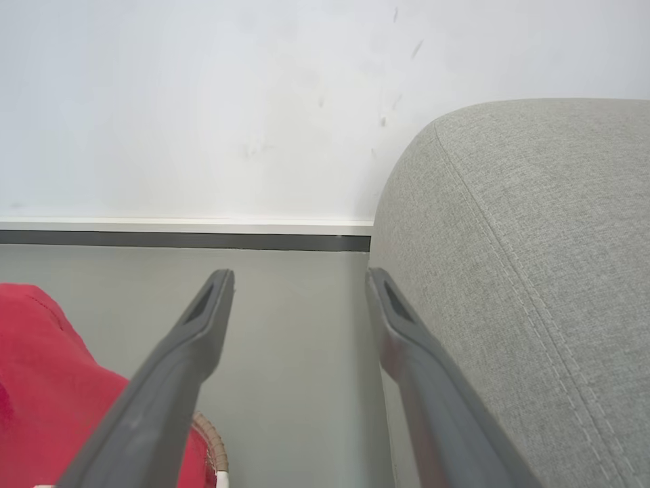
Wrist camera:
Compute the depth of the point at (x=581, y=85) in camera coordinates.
That's 17.8 in.
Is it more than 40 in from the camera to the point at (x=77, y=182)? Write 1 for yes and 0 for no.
0
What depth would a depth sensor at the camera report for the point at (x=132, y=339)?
About 19.6 in.
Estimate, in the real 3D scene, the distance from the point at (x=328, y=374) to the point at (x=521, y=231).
Close to 13.9 in.
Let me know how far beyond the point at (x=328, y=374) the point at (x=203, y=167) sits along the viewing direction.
Just about 3.1 in.
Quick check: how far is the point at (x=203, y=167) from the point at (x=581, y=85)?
It's about 22.1 in.
